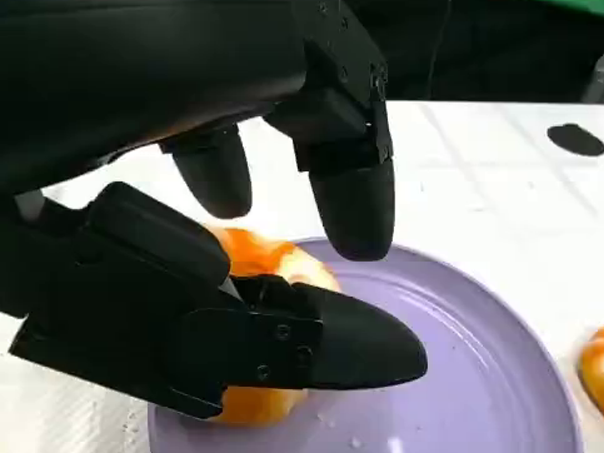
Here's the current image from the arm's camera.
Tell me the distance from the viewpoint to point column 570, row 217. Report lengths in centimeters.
Approximately 38.6 cm.
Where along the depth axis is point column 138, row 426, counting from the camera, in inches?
Point column 138, row 426 sits about 9.2 in away.
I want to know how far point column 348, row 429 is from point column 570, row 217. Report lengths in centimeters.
It comes to 26.7 cm.
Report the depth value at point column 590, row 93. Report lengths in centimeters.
74.3 cm or so.
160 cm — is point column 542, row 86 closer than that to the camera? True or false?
True
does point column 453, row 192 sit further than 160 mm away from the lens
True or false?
True
